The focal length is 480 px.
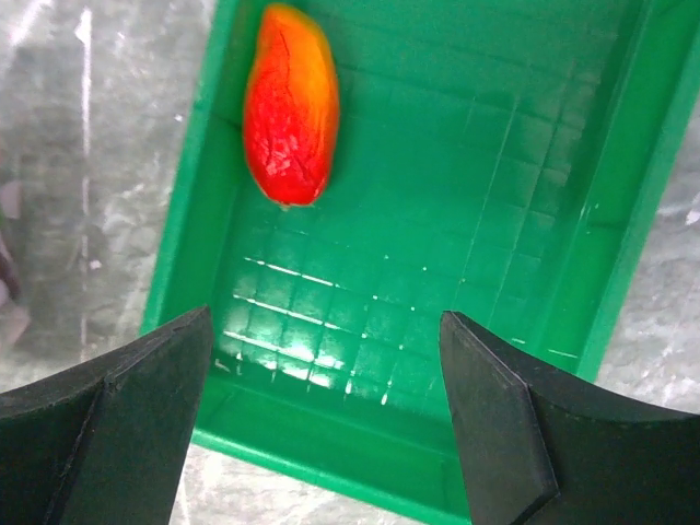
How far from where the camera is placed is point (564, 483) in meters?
0.066

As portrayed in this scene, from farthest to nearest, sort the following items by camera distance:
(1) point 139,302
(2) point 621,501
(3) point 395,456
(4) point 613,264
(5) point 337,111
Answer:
(1) point 139,302, (3) point 395,456, (5) point 337,111, (4) point 613,264, (2) point 621,501

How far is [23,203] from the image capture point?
13.46 inches

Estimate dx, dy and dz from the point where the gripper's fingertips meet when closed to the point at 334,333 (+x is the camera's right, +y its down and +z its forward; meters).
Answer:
(-0.003, 0.030, 0.172)

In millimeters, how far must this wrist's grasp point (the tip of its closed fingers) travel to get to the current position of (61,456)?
88

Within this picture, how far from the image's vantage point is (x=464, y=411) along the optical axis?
11.9 centimetres

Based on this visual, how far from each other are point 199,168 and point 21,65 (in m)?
0.188

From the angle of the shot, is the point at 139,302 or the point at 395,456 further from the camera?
the point at 139,302

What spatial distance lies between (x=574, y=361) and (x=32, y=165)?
1.248ft

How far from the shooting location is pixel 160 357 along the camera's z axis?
0.349 ft

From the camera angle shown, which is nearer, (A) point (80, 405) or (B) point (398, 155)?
(A) point (80, 405)

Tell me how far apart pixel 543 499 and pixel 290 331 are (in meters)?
0.261

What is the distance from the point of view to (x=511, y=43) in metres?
0.290

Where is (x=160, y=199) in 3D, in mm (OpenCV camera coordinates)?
(-133, -44, 330)

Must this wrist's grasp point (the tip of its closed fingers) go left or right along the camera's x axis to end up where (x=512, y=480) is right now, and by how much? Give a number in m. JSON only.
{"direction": "right", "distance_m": 0.037}

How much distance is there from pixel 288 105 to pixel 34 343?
268mm

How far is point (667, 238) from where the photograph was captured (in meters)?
0.293

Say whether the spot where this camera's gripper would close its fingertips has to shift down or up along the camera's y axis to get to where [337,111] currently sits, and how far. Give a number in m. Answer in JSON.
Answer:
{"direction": "up", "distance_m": 0.107}

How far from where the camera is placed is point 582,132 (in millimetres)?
291

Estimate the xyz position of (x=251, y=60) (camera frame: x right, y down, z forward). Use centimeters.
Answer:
(-5.9, -11.9, 27.8)

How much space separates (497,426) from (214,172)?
232 mm

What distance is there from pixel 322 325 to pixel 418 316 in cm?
6.5

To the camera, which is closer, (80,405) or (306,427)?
(80,405)

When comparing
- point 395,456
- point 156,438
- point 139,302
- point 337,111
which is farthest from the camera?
point 139,302

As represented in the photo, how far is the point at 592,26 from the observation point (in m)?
0.284

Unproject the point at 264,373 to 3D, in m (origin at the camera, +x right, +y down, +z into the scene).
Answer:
(-0.060, 0.077, 0.330)

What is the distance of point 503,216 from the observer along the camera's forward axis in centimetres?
30.1
